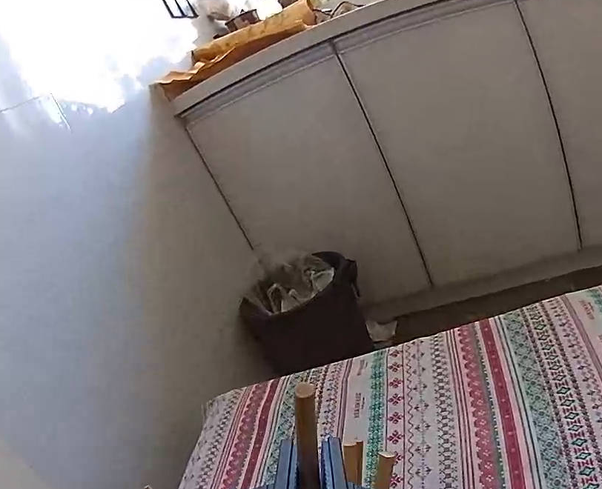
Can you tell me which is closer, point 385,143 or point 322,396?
point 322,396

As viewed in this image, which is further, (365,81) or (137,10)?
(137,10)

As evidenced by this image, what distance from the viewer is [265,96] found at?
1.009 metres

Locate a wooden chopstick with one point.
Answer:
(308, 446)

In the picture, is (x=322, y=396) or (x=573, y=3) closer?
(x=322, y=396)

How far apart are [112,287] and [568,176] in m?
0.975

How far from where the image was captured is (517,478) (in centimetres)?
35.2

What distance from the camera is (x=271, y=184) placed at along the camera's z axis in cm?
110.6

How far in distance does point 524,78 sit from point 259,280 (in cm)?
79.4

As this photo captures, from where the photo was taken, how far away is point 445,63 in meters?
0.890

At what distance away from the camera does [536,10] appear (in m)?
0.786

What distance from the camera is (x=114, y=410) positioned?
2.046 feet

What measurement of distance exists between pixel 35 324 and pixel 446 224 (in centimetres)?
88.1

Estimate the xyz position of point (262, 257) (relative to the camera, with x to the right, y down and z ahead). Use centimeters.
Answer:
(-10.1, 3.3, 119.1)

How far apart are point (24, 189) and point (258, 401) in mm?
485

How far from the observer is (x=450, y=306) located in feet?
3.747

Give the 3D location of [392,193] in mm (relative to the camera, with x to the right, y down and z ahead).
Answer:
(210, -122, 1048)

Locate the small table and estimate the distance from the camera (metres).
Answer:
(577, 446), 0.347 metres

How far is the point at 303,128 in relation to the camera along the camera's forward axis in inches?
40.35
